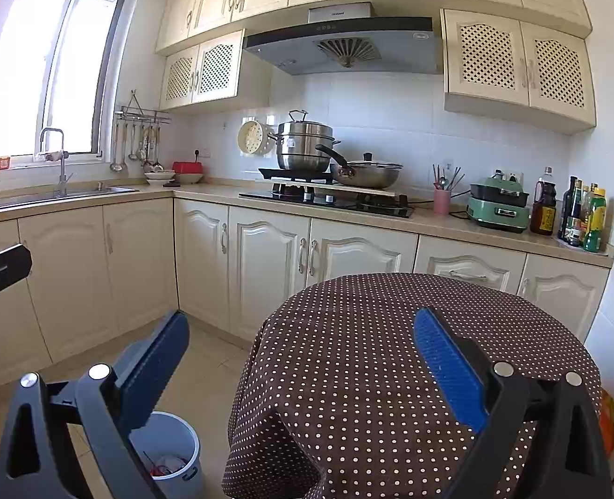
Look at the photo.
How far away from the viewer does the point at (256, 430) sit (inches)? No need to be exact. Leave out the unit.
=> 12
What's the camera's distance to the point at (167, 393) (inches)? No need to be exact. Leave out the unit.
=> 40
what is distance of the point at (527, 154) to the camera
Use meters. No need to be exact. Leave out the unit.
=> 1.08
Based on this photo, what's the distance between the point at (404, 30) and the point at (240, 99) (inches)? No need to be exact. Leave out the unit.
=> 40
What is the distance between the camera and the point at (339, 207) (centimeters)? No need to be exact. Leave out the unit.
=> 108
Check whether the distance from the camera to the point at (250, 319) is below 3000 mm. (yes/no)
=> yes
